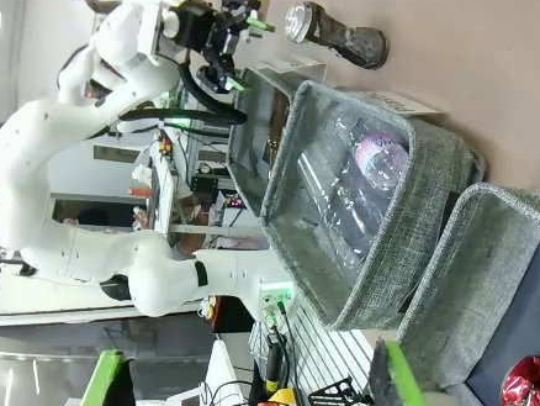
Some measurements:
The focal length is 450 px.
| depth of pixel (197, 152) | 2.42 m |
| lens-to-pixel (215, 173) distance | 2.61 m |
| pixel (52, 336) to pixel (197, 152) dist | 2.44 m |
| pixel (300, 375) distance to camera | 1.00 m |
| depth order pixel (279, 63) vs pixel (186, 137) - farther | pixel (186, 137) |
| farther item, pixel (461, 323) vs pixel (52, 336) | pixel (52, 336) |
